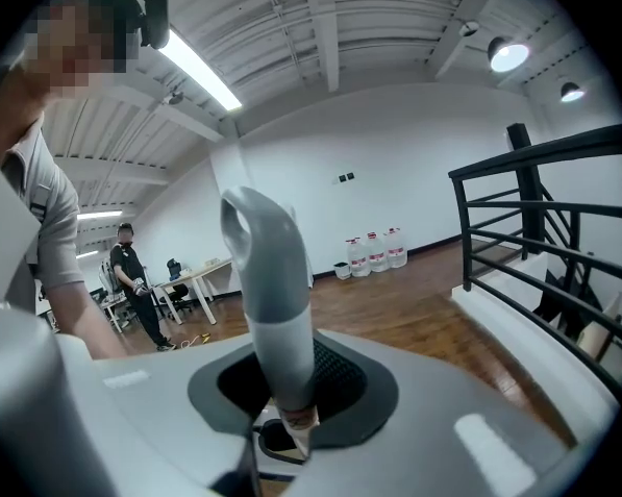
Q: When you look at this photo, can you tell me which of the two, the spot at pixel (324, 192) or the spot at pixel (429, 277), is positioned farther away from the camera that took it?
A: the spot at pixel (324, 192)
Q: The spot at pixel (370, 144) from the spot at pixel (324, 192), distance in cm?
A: 98 cm
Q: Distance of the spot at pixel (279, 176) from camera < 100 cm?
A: nope
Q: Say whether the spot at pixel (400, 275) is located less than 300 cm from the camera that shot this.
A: yep
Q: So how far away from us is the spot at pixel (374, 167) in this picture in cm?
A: 205 cm
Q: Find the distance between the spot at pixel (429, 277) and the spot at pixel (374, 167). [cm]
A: 161 cm
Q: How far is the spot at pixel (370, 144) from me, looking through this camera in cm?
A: 198 cm
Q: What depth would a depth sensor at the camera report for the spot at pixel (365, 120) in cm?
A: 190 cm
